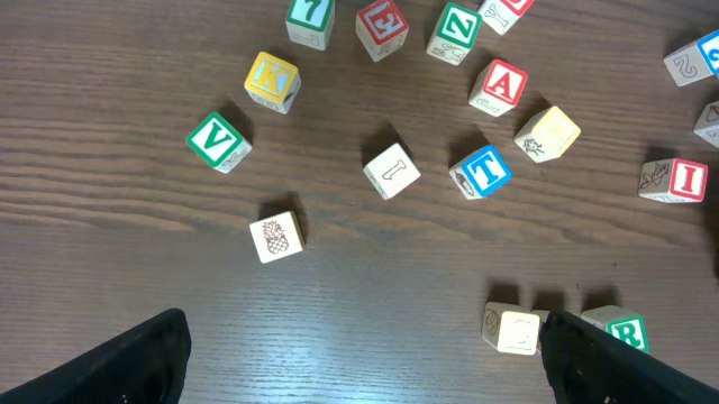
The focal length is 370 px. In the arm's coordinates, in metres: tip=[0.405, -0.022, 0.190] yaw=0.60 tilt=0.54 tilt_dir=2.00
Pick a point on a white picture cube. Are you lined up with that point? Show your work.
White picture cube: pixel (390, 170)
Spot straight below the gripper: (335, 262)
Gap right in the image: about 0.037 m
Gap up in the image: about 0.070 m
Image right, in the arm's axes = (cos(yaw), sin(yaw)) = (cos(0.60), sin(0.60)) = (0.825, 0.565)
Image up, in the arm's axes = (-sin(yaw), cos(yaw)) = (-0.565, 0.825)
Move = gap right * image right + gap up * image up = 0.037 * (0.825, 0.565) + 0.070 * (-0.565, 0.825) = (-0.009, 0.079) m
Target = tip + move = (0.405, -0.022) + (-0.009, 0.079) = (0.396, 0.057) m
Distance to move = sqrt((-0.009)^2 + 0.079^2) = 0.080 m
Lined up (within 0.02 m)? 0.080 >= 0.02, so no
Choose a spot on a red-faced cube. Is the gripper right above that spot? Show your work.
Red-faced cube: pixel (495, 94)
Spot straight below the gripper: (335, 262)
Gap right in the image: about 0.118 m
Gap up in the image: about 0.130 m
Image right, in the arm's axes = (cos(yaw), sin(yaw)) = (cos(0.60), sin(0.60)) = (0.825, 0.565)
Image up, in the arm's axes = (-sin(yaw), cos(yaw)) = (-0.565, 0.825)
Move = gap right * image right + gap up * image up = 0.118 * (0.825, 0.565) + 0.130 * (-0.565, 0.825) = (0.024, 0.174) m
Target = tip + move = (0.405, -0.022) + (0.024, 0.174) = (0.429, 0.152) m
Distance to move = sqrt(0.024^2 + 0.174^2) = 0.176 m
Lined up (within 0.02 m)? 0.176 >= 0.02, so no
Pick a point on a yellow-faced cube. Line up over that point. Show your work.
Yellow-faced cube: pixel (547, 135)
Spot straight below the gripper: (335, 262)
Gap right in the image: about 0.159 m
Gap up in the image: about 0.100 m
Image right, in the arm's axes = (cos(yaw), sin(yaw)) = (cos(0.60), sin(0.60)) = (0.825, 0.565)
Image up, in the arm's axes = (-sin(yaw), cos(yaw)) = (-0.565, 0.825)
Move = gap right * image right + gap up * image up = 0.159 * (0.825, 0.565) + 0.100 * (-0.565, 0.825) = (0.075, 0.172) m
Target = tip + move = (0.405, -0.022) + (0.075, 0.172) = (0.480, 0.150) m
Distance to move = sqrt(0.075^2 + 0.172^2) = 0.188 m
Lined up to begin with (within 0.02 m)? 0.188 >= 0.02, so no
